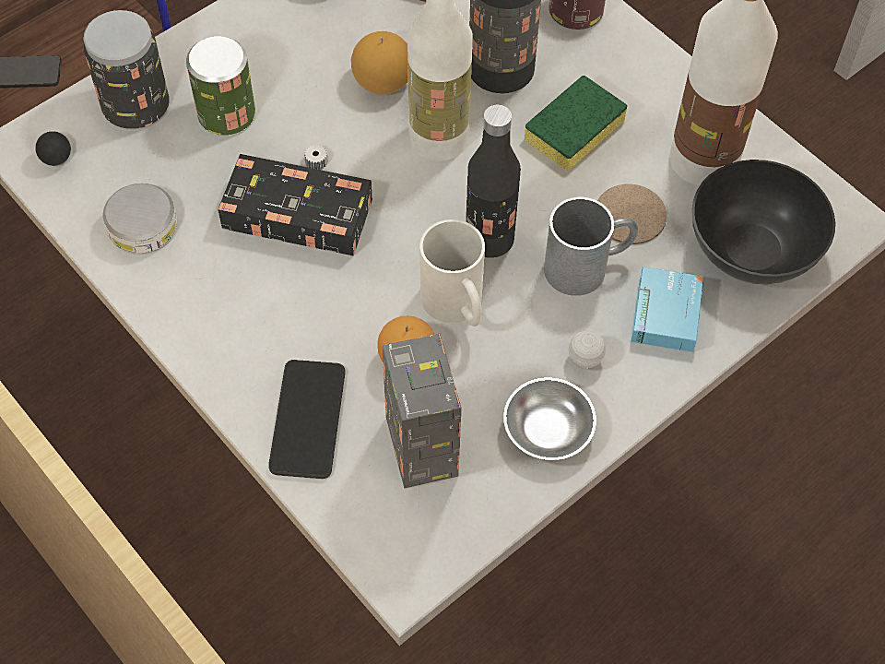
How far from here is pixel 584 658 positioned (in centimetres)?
230.6

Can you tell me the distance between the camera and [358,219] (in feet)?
5.601

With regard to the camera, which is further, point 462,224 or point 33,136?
point 33,136

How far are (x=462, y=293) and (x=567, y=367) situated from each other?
0.150 meters

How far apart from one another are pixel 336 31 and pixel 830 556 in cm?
121.2

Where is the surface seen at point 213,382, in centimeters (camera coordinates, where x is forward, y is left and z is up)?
(163.9, 26.2, -5.8)

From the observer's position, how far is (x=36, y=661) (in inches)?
90.34

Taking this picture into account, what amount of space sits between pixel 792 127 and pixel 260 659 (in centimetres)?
148.0

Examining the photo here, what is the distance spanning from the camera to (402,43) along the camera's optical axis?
181.6 centimetres

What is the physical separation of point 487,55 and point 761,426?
1017mm

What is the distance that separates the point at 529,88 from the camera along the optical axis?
1.866 meters

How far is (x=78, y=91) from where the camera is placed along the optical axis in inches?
73.11

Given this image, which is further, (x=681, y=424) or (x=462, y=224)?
(x=681, y=424)

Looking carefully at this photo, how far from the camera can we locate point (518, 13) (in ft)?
5.703

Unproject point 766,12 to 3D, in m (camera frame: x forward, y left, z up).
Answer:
(1.575, -0.357, 0.352)

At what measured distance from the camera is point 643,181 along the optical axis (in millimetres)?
1791
